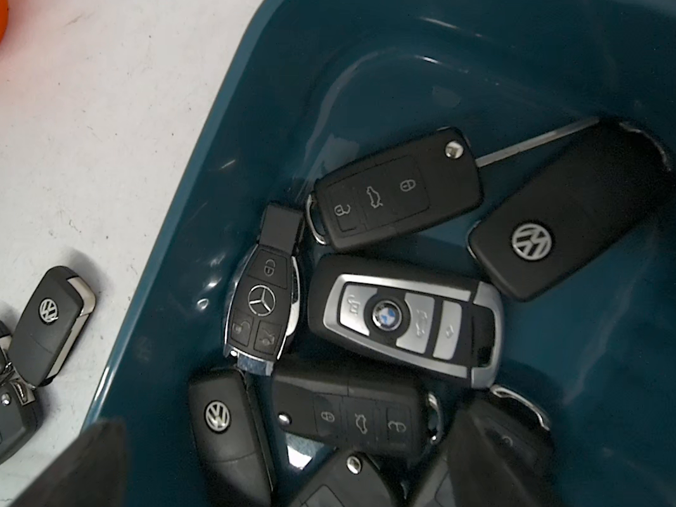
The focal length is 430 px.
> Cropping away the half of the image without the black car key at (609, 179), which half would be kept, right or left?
Right
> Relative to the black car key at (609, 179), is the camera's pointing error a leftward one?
Yes
